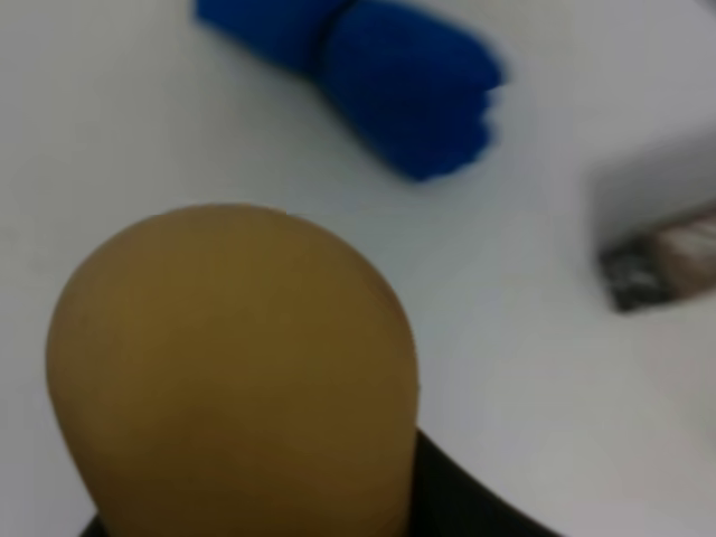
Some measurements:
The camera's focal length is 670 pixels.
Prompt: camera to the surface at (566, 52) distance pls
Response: Roughly 14.6in.

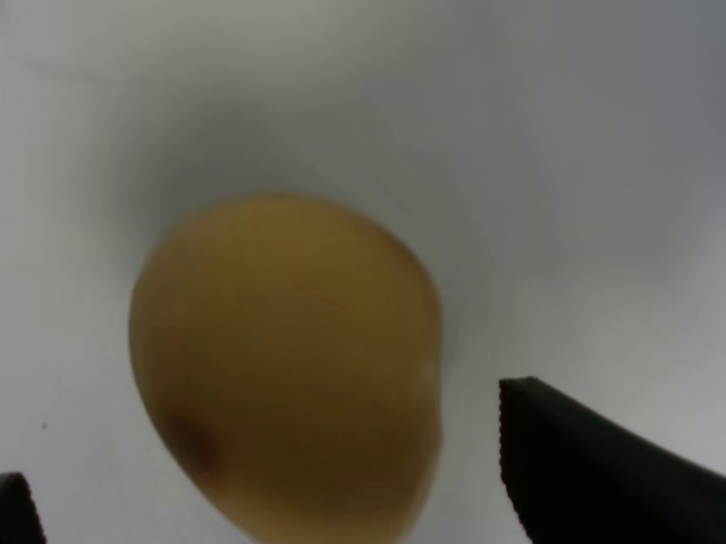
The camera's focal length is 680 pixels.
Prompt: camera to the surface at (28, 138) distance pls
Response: Roughly 7.0in.

